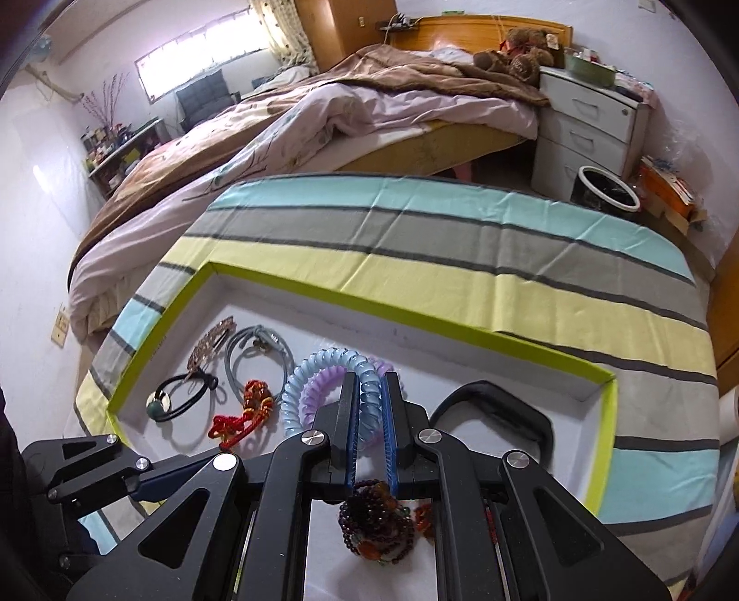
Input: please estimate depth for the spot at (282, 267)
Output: 224 millimeters.
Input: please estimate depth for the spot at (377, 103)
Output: 643 millimeters.
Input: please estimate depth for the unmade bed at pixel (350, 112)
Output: 594 millimeters.
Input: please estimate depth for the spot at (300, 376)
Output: 135 millimeters.
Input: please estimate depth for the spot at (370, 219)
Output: 236 millimeters.
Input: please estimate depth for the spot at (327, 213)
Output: 255 millimeters.
